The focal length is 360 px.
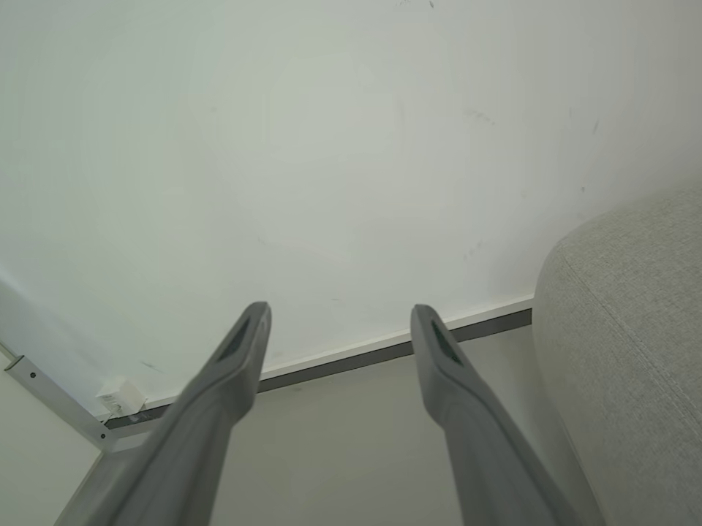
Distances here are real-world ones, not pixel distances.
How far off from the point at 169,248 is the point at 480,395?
29.64 inches

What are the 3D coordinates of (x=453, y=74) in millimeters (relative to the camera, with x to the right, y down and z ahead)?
(146, -269, 532)

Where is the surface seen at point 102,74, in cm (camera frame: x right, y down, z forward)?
(-39.3, -29.7, 56.7)

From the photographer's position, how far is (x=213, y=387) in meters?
0.08

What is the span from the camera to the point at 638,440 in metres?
0.23

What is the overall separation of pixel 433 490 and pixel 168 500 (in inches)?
23.32

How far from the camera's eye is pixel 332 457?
0.65 metres

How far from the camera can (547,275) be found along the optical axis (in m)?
0.40

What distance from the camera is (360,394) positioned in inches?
29.90

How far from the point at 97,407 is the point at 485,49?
1255 mm

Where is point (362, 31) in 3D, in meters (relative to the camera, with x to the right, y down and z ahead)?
(0.015, -0.321, 0.515)

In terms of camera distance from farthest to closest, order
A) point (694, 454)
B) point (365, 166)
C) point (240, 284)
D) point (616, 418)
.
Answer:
point (240, 284) → point (365, 166) → point (616, 418) → point (694, 454)

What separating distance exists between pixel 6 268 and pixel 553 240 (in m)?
1.16

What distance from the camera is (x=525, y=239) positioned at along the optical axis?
0.65m

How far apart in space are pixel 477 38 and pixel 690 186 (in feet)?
1.07

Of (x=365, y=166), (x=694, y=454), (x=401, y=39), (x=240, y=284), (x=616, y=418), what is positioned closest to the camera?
(x=694, y=454)

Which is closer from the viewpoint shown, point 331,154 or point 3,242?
point 331,154

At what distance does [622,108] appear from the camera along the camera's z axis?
20.92 inches

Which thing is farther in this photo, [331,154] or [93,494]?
[93,494]

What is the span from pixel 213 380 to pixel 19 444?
0.96 meters

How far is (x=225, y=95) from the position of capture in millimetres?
570

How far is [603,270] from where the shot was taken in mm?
321
